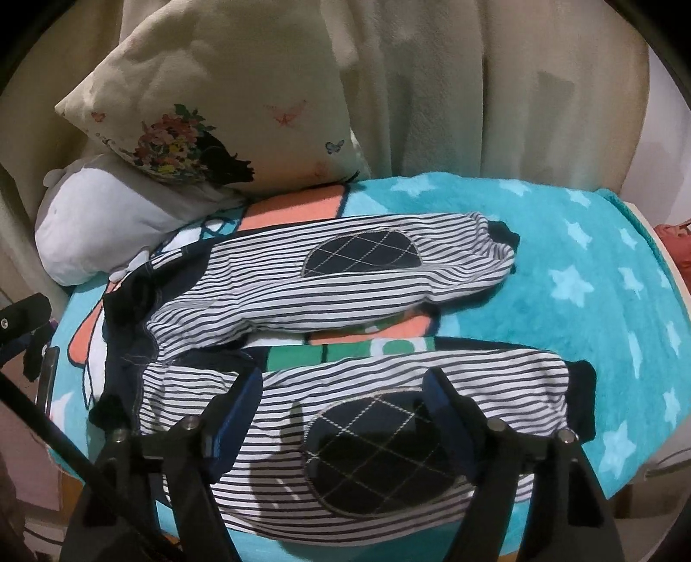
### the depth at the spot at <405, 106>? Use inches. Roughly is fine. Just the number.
11

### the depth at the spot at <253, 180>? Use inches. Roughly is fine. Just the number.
12

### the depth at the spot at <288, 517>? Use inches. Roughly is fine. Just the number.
5

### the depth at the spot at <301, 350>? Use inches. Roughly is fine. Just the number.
8

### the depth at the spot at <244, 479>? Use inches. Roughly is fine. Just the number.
5

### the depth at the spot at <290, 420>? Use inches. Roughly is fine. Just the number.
6

